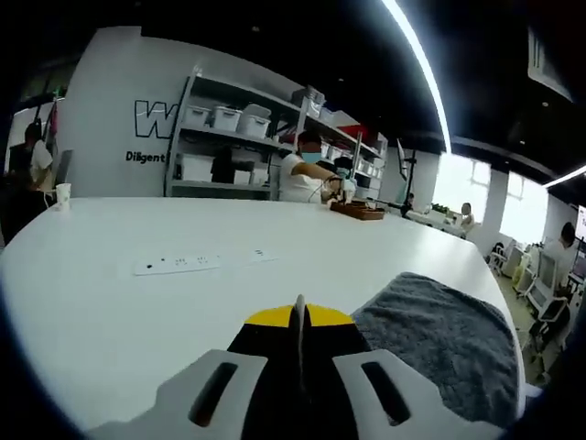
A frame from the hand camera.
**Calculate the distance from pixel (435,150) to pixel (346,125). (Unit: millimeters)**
2995

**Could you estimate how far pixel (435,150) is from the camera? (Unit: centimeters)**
441.9

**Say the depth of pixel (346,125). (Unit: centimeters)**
405.2

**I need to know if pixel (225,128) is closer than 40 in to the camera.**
No.

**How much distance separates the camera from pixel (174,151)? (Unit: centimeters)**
148.0

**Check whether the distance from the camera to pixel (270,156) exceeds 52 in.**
Yes.

